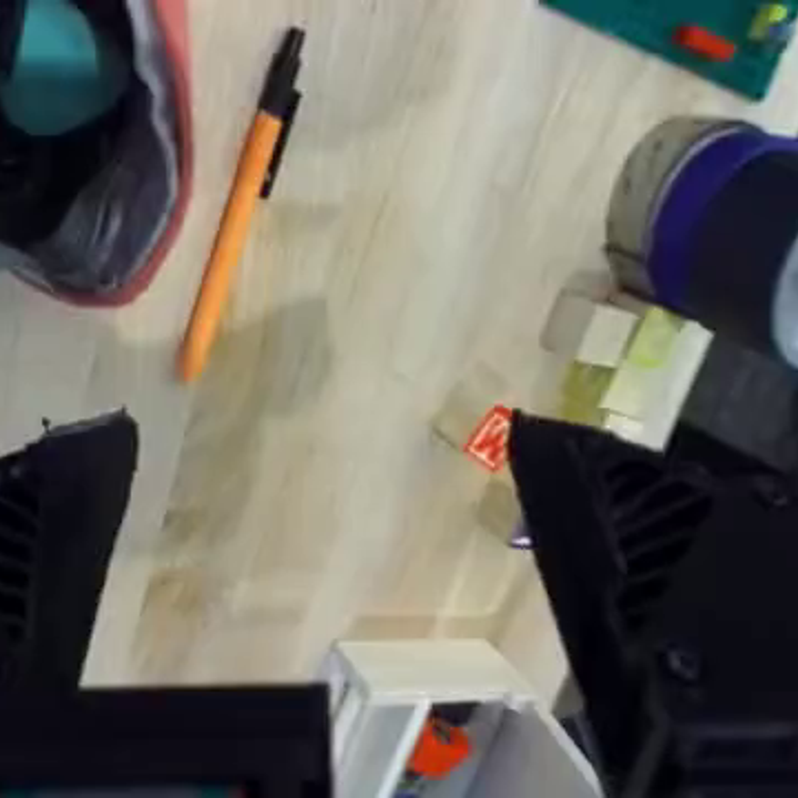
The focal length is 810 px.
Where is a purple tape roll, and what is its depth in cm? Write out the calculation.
Position in the image: (688, 229)
Edges: (652, 278), (761, 131)
Size in the image = sqrt((761 - 652)**2 + (278 - 131)**2) = 183 px
Physical size ~ 8.3 cm
Distance = focal length * physical size / size in the image = 810 * 8.3 / 183 = 36.7 cm
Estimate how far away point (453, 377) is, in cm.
41.1
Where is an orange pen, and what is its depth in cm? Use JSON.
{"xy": [236, 205], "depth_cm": 32.1}
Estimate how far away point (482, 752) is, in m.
0.475
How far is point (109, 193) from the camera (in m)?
0.265
